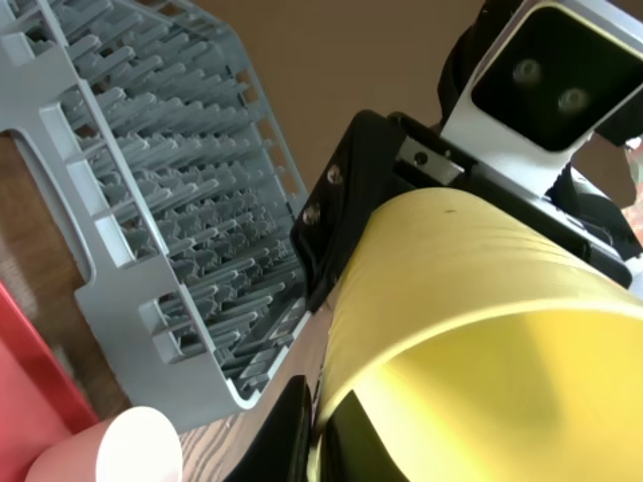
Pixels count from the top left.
Prompt: Ranking the spot at (24, 368) and the spot at (30, 194) by distance from the camera, which comes out farther?
Response: the spot at (30, 194)

Prompt: Which is nearer to the camera, would you say: the spot at (42, 119) or the spot at (197, 143)?
Response: The closer one is the spot at (42, 119).

Prompt: I want to know how far the spot at (557, 201) is from the camera.
Response: Close to 0.240 meters.

Prompt: Work out how far the spot at (16, 194) is from the camera's viewpoint.
Response: I'd estimate 0.378 meters.

Prompt: How far away does the spot at (19, 252) sit from the point where this was shot?
Response: Roughly 0.359 meters from the viewpoint.

Prompt: Estimate the distance that separates the spot at (19, 252) and the spot at (42, 119).
Response: I get 0.113 meters.

